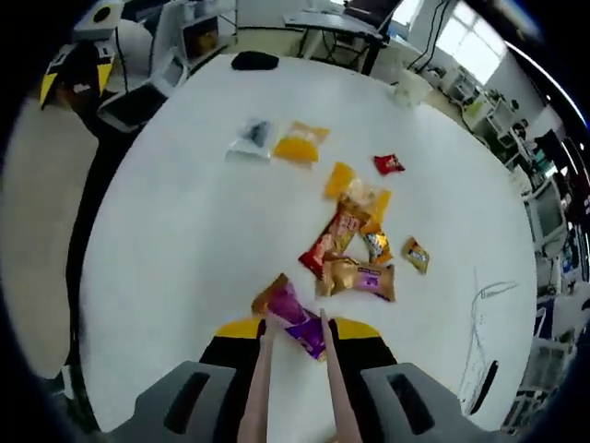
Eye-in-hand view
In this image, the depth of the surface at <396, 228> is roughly 21 centimetres.
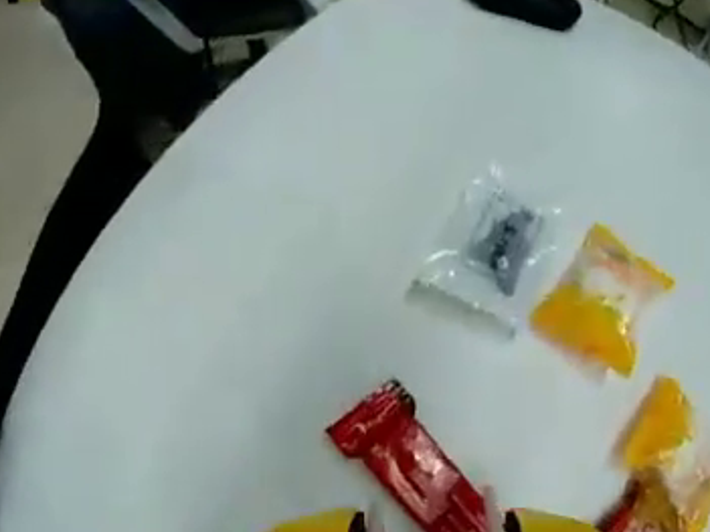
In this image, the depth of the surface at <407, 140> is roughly 24 centimetres.
